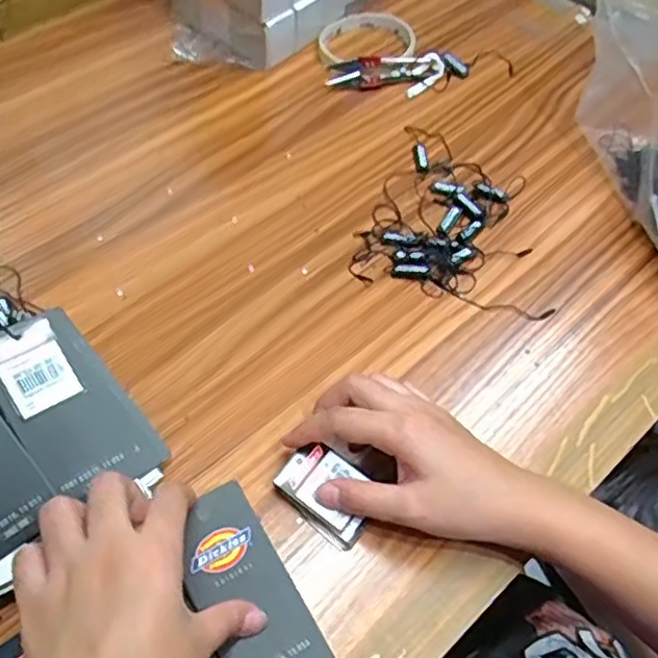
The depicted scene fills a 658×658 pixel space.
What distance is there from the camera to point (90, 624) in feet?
0.865

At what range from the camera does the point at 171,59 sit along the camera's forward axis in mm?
598

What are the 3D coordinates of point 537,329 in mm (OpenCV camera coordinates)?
(145, 0, 463)

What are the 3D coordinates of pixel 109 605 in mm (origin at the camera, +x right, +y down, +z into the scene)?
(-90, 114, 270)

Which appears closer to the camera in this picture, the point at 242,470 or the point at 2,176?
the point at 242,470

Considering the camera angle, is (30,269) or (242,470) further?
(30,269)

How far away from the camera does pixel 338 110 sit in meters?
0.576

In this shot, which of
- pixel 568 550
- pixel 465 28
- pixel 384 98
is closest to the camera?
pixel 568 550

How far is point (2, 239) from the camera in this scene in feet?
1.576

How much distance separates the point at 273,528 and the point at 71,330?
16.5cm

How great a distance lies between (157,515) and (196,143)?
13.43 inches

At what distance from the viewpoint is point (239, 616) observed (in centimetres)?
32.6

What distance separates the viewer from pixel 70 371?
1.234 feet

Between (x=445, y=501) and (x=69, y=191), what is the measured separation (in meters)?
0.365

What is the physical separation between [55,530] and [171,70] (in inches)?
17.13

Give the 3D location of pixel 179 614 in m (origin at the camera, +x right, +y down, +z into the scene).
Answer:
(-0.064, 0.122, 0.279)

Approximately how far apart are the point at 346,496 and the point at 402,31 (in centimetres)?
46.3

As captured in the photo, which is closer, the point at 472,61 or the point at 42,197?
the point at 42,197

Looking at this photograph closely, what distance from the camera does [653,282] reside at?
0.487 meters

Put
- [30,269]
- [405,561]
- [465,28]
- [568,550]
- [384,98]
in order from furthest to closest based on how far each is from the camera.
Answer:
1. [465,28]
2. [384,98]
3. [30,269]
4. [405,561]
5. [568,550]

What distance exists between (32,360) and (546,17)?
1.950 ft

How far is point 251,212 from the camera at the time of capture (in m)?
0.510

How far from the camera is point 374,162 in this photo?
0.549 m
